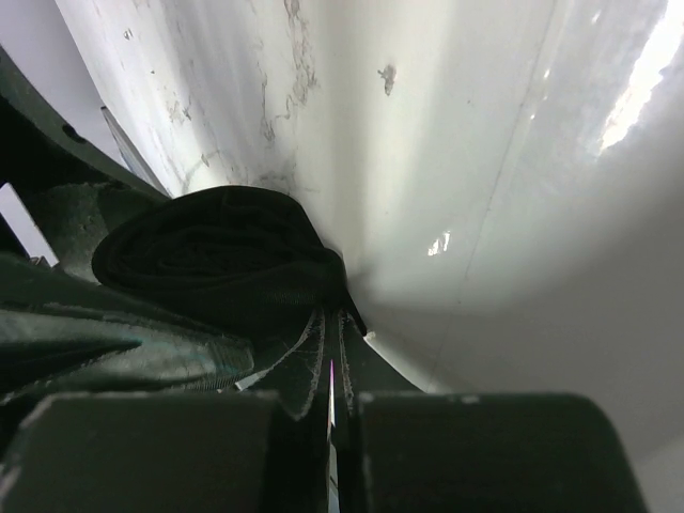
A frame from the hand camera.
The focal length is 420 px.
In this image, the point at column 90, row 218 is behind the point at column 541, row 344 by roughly 3.3 in.
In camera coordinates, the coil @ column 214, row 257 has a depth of 5.5 in.
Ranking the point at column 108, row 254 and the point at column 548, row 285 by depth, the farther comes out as the point at column 108, row 254.
